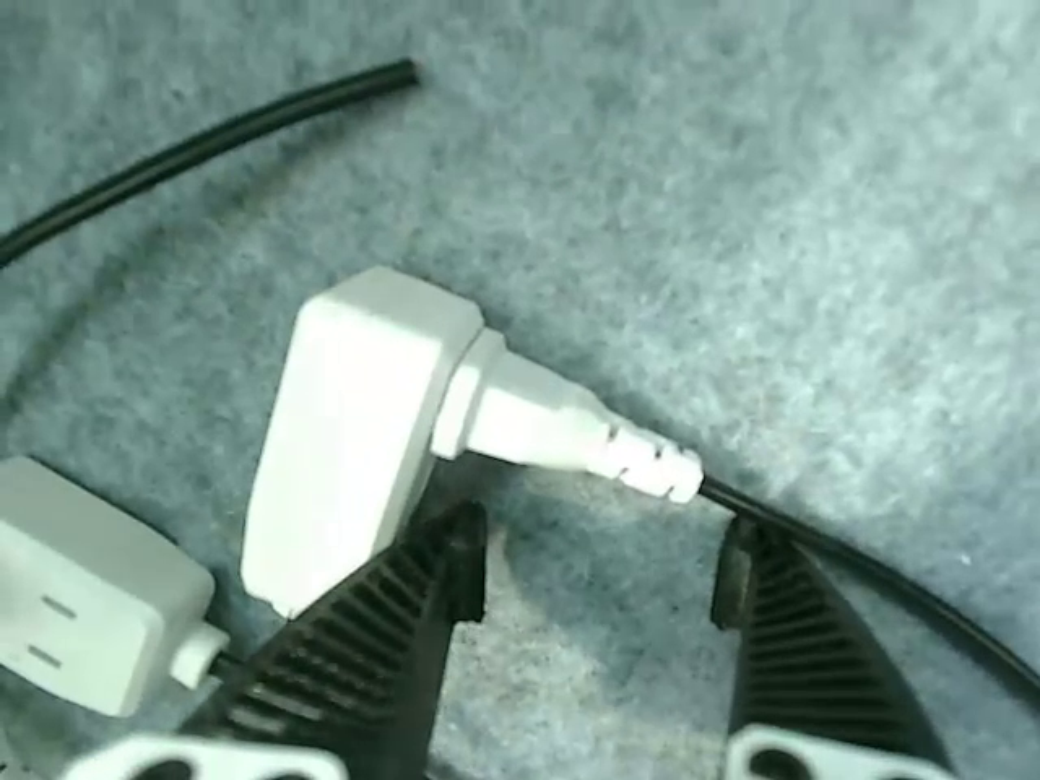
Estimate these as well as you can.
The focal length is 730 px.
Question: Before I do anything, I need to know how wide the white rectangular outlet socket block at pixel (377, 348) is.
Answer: approximately 0.023 meters

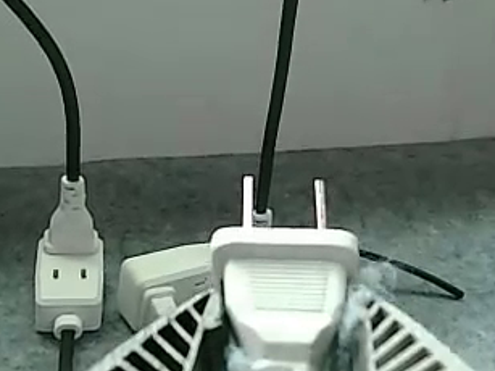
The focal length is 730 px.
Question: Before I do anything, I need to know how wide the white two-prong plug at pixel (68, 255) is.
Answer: approximately 0.029 meters

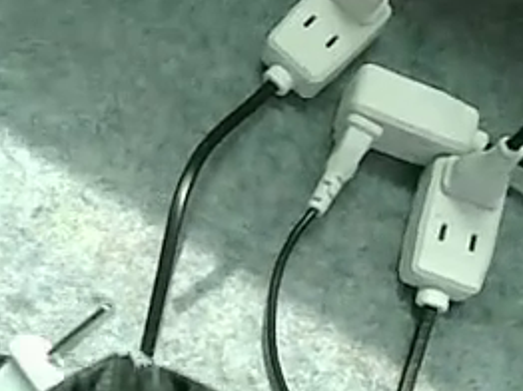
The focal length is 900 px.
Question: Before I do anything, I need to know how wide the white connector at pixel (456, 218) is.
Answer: approximately 0.032 meters

